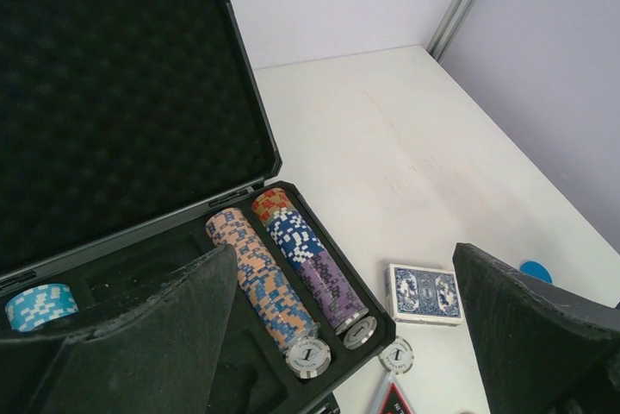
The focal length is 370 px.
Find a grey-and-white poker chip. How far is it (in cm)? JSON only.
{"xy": [308, 357], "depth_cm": 32.7}
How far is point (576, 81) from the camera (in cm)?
63.2
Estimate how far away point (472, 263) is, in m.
0.129
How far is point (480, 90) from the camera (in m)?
0.777
